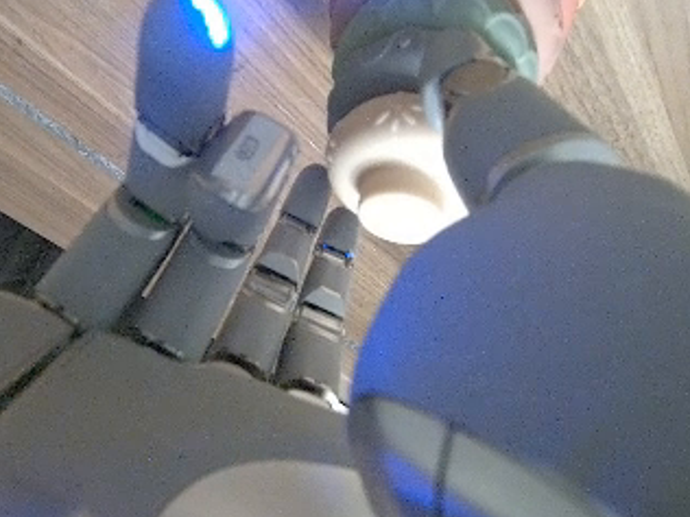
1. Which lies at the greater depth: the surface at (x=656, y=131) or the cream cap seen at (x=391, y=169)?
surface at (x=656, y=131)
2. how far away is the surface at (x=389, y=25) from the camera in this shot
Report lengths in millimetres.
130
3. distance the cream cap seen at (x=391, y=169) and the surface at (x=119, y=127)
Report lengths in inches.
10.9
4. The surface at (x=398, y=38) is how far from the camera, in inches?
4.9
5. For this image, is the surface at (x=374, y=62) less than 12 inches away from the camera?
Yes
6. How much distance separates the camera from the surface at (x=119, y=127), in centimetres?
33.3
